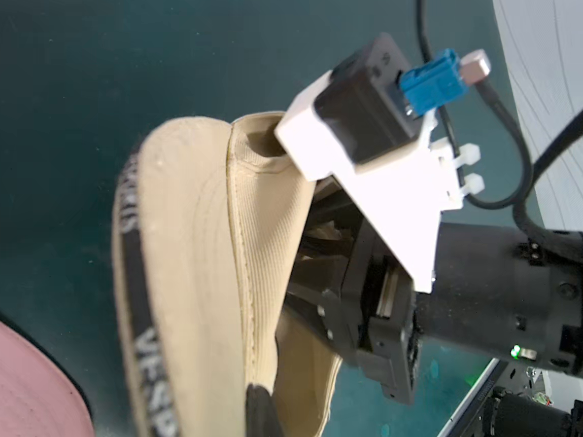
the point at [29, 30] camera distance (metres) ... 0.156
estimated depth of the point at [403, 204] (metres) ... 0.128
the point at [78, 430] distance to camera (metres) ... 0.162
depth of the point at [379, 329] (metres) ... 0.154
